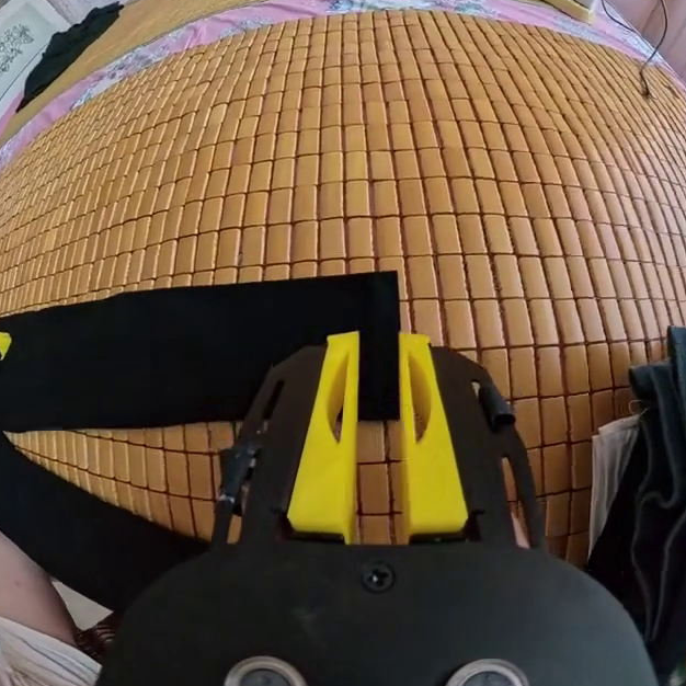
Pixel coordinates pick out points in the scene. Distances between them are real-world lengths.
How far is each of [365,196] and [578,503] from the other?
0.32 m

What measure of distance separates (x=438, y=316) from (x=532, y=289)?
3.30 inches

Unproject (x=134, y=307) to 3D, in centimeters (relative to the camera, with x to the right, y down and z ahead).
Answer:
(-20.6, -3.3, 26.7)

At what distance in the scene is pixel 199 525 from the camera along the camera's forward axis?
225 millimetres

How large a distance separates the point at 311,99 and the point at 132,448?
16.18 inches

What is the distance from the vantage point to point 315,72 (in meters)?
0.30

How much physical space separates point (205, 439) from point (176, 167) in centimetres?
29.9

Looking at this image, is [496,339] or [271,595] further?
[496,339]

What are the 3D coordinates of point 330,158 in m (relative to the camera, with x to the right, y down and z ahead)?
(-0.016, -0.177, 0.267)

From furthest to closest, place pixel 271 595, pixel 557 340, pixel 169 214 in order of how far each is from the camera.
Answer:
1. pixel 169 214
2. pixel 557 340
3. pixel 271 595

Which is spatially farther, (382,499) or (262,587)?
(382,499)

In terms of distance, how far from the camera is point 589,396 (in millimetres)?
196

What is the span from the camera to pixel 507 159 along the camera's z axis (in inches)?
9.49

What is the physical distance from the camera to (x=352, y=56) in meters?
0.30

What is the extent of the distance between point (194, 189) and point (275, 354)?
0.21 metres

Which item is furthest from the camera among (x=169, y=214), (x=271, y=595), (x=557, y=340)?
(x=169, y=214)

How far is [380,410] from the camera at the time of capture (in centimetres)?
21.8

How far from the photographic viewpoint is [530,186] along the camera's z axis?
233 millimetres

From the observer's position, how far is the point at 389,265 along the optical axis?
0.784 ft

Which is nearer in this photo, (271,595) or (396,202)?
(271,595)

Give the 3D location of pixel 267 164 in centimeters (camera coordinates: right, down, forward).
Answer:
(-7.9, -17.7, 27.7)

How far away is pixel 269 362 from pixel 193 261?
5.02 inches

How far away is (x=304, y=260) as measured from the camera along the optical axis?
0.825ft
